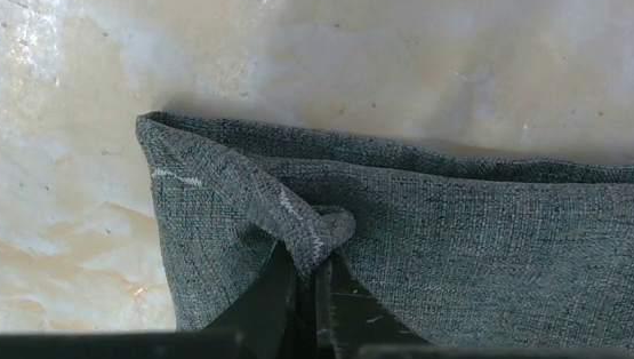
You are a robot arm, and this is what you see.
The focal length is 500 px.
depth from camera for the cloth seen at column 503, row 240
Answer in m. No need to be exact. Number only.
0.15
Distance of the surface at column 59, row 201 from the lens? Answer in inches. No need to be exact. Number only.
6
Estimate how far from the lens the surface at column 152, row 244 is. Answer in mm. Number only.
165
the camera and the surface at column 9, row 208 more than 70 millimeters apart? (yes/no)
yes
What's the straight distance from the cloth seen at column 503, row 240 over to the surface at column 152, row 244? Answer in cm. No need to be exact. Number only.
11
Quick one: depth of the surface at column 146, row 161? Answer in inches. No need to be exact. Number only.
6
